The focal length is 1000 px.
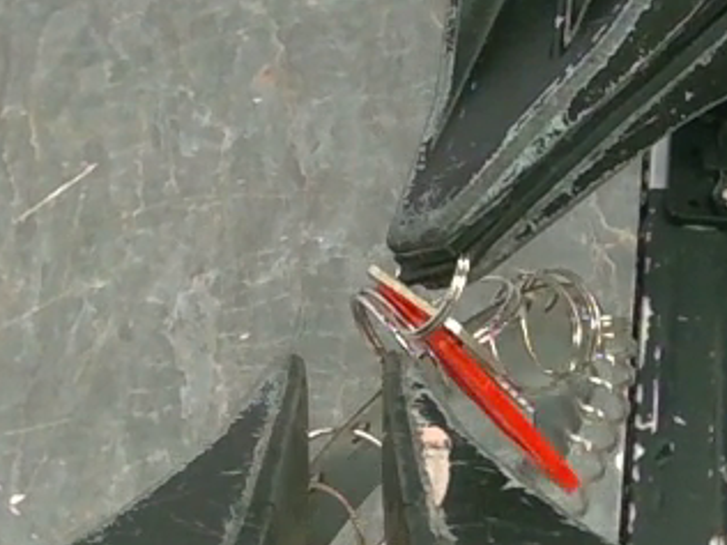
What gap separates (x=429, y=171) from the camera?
152mm

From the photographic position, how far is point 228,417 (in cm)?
57.2

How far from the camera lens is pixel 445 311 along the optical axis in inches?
6.02

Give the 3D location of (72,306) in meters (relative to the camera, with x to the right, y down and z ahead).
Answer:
(-0.185, 0.022, 0.630)

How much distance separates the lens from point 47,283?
644 mm

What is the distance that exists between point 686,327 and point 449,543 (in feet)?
1.672

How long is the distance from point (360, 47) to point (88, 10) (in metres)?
0.231

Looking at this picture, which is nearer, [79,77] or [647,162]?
[647,162]

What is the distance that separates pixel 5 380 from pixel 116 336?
0.072 m

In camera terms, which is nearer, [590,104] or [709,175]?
[590,104]

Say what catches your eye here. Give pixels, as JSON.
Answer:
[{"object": "keyring", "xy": [539, 332]}]

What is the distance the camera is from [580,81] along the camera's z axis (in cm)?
13.7

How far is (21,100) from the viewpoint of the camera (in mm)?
739

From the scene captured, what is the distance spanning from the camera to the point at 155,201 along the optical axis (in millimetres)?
667

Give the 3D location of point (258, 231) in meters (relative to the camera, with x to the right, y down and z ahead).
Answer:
(-0.068, -0.027, 0.642)

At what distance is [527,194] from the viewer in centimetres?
14.3

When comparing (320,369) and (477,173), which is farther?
(320,369)

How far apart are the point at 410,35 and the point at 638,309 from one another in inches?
10.59
